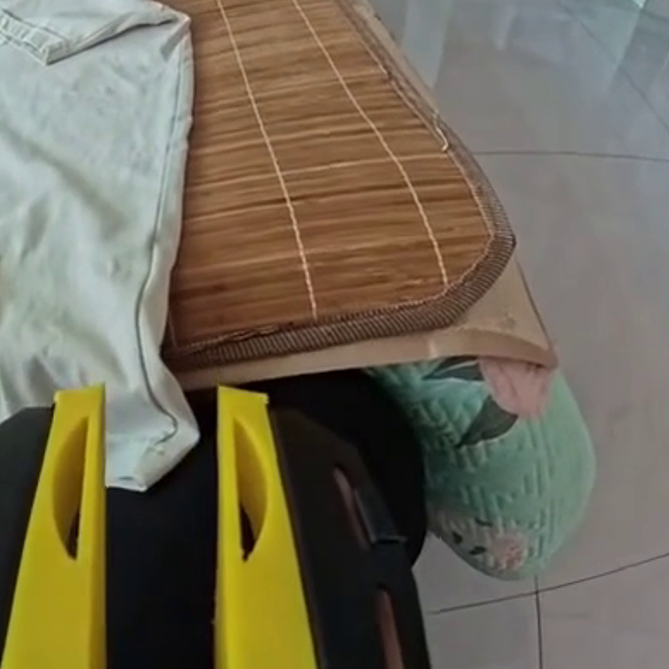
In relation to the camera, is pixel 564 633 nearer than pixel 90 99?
No

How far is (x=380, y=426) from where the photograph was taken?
0.255 m

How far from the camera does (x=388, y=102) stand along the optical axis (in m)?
0.326

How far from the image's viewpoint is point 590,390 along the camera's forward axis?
2.948ft

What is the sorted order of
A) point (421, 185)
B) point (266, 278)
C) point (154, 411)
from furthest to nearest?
point (421, 185) → point (266, 278) → point (154, 411)

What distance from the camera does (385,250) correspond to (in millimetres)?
250

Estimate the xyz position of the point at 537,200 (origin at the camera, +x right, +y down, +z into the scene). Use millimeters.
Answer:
(474, -306, 1086)

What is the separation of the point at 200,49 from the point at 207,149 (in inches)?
5.88

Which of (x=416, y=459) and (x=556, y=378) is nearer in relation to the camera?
(x=416, y=459)

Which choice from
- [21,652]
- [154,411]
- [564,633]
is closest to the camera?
[21,652]

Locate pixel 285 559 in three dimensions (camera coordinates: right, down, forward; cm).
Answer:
(-0.6, 3.6, 7.3)

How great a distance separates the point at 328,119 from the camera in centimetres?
31.1

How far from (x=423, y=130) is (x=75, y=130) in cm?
23.8

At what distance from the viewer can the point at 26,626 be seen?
49 mm

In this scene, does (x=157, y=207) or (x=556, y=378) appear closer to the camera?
(x=157, y=207)

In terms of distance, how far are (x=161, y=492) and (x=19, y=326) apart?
0.382 feet

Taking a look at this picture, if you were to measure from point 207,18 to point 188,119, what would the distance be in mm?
176

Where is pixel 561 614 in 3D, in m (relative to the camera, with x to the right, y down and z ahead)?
(0.424, 0.439, 0.717)

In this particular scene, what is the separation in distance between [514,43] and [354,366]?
1.608 metres

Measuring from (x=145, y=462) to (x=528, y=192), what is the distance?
44.08 inches

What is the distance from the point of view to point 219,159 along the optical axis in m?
0.281

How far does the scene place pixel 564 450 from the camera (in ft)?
1.106

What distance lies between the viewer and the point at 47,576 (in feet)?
0.185
